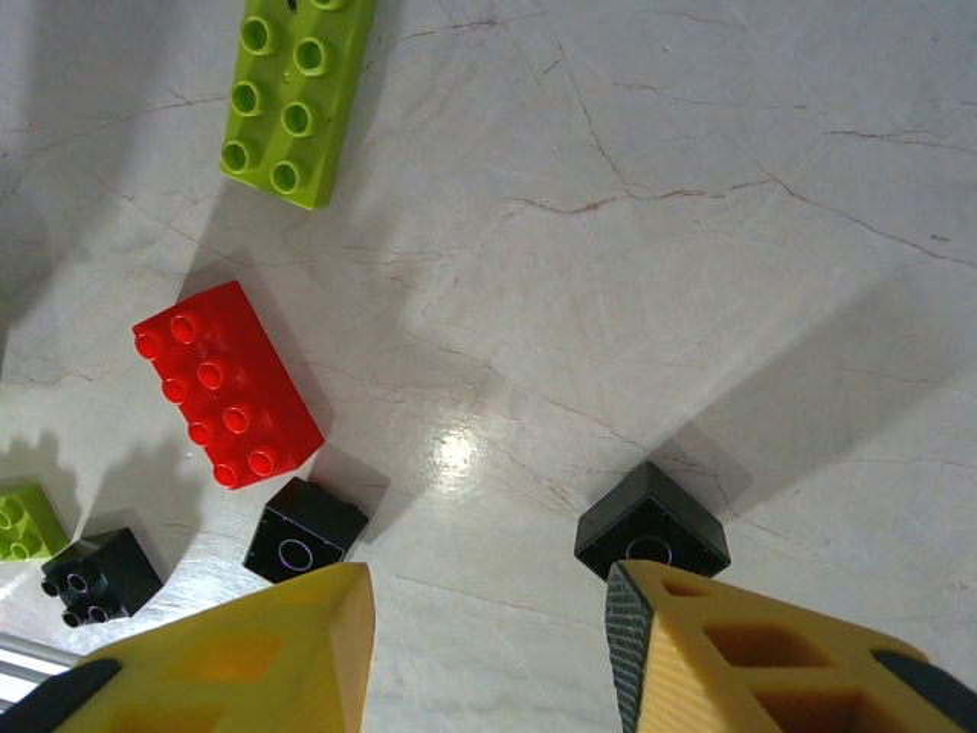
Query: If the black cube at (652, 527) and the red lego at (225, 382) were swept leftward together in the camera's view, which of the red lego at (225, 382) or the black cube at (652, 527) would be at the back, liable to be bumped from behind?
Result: the black cube
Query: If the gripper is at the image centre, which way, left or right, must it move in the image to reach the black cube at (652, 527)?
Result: right
